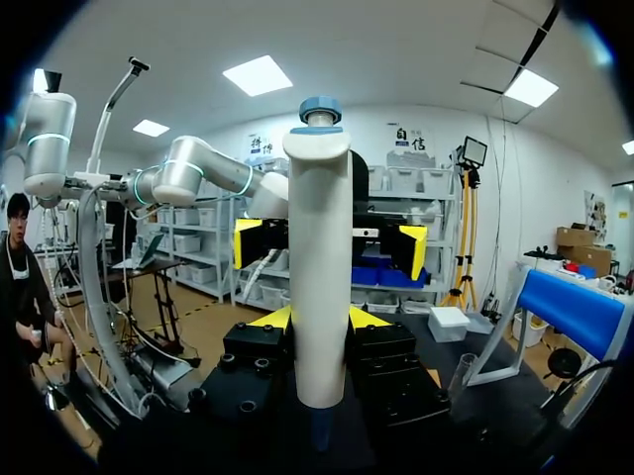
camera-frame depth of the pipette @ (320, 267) ~7.5 cm
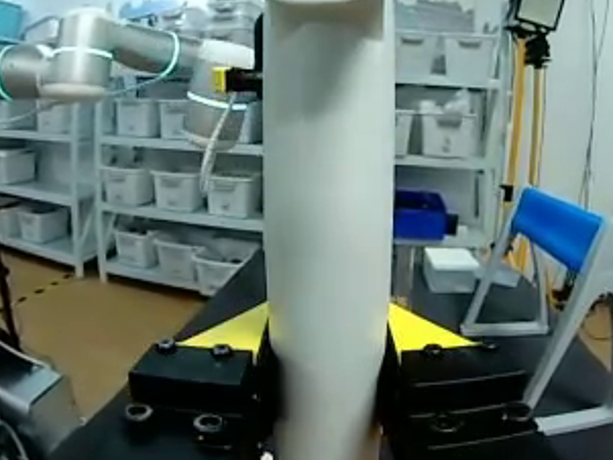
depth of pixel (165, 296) ~256.6 cm
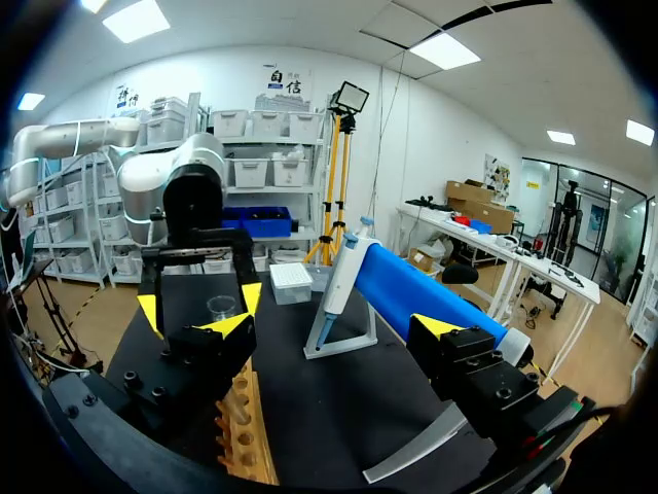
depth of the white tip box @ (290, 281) ~57.5 cm
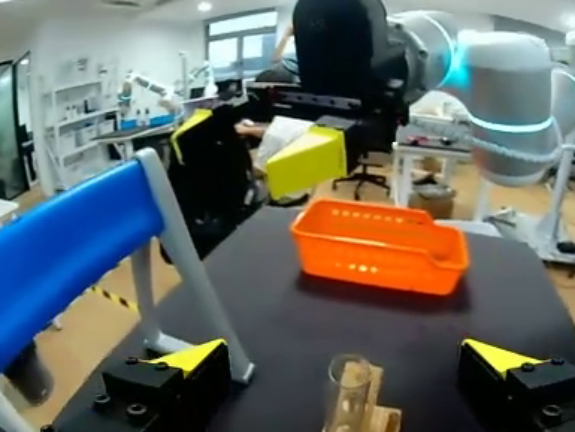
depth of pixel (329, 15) ~18.9 cm
